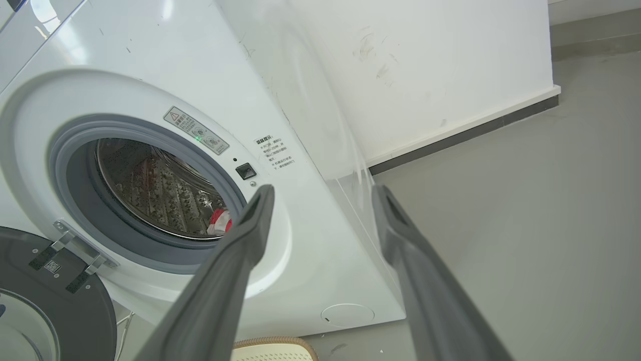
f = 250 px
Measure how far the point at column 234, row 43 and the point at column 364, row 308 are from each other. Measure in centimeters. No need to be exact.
Roughly 52 cm.
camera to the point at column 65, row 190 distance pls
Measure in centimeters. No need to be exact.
Somewhere near 40 cm.
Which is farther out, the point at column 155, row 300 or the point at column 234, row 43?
Probably the point at column 155, row 300.
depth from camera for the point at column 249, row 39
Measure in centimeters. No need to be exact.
Somewhere near 27 cm.
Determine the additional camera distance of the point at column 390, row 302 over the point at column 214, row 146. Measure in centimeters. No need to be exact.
The point at column 390, row 302 is 16 cm farther back.
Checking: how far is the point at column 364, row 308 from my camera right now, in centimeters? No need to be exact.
Roughly 51 cm from the viewpoint.
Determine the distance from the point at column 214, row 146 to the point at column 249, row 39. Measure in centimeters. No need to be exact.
roughly 14 cm
